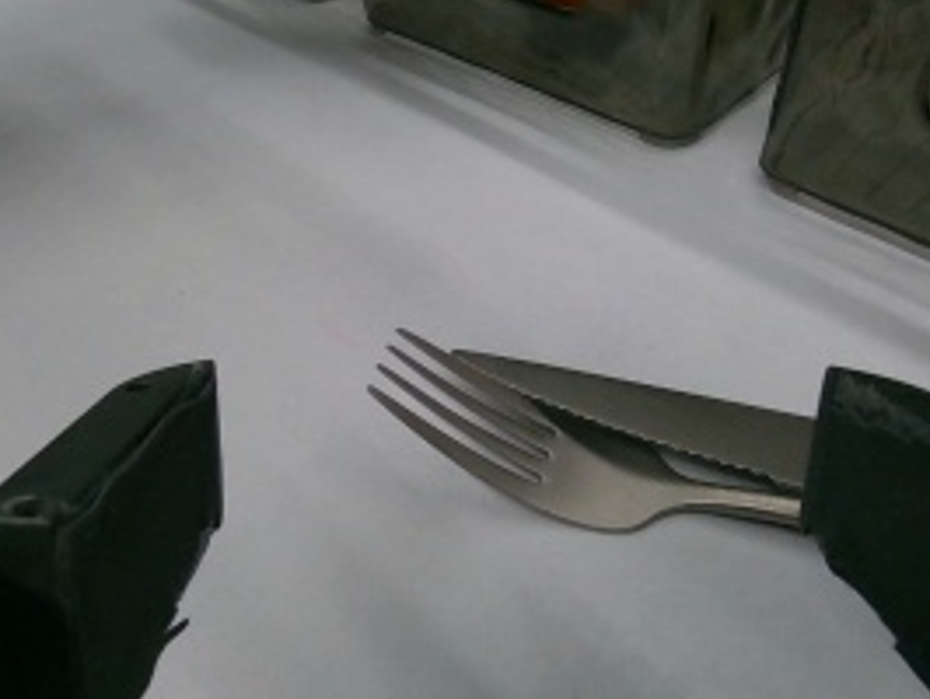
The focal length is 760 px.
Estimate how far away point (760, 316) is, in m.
0.179
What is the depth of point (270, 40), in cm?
30.7
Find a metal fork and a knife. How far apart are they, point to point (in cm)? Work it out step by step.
Metal fork: pixel (589, 477), depth ≈ 15.4 cm
Knife: pixel (753, 442), depth ≈ 14.9 cm
Gap across the image ≈ 3.2 cm
Depth gap = 15.4 - 14.9 = 0.5 cm
Distance = sqrt(gap across the image^2 + depth gap^2) = sqrt(3.2^2 + 0.5^2) = 3.2 cm
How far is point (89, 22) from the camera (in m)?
0.344
